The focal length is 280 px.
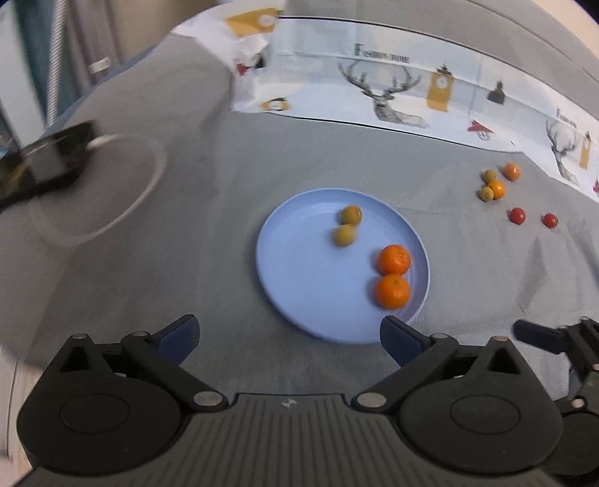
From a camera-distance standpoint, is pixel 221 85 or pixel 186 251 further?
pixel 221 85

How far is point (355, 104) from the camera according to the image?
51.6 cm

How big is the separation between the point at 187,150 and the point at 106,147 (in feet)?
0.346

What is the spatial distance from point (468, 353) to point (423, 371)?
2.5 centimetres

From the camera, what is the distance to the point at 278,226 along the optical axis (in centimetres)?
31.6

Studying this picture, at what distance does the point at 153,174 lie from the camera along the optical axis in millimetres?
216

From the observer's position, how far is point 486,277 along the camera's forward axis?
1.019 ft

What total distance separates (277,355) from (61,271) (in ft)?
0.655

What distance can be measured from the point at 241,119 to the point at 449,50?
491mm

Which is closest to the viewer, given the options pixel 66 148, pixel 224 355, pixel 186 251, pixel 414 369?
pixel 414 369

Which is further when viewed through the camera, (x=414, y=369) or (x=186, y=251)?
(x=186, y=251)

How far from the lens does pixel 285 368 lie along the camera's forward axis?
246mm

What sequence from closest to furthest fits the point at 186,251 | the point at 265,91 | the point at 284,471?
the point at 284,471 < the point at 186,251 < the point at 265,91

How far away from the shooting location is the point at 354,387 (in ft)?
0.782

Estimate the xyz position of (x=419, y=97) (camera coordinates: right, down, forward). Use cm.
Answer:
(29.7, -35.6, 52.9)

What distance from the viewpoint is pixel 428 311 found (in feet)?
0.934

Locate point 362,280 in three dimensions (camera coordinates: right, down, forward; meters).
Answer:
(0.077, 0.032, 0.297)

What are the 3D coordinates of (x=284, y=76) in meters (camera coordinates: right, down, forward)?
(-0.017, -0.382, 0.528)

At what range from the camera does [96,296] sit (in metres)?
0.162

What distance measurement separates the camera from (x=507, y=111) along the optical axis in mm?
484

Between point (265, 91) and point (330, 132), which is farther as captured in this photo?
point (265, 91)

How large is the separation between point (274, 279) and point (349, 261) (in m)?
0.088

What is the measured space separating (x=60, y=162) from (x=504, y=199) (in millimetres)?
621
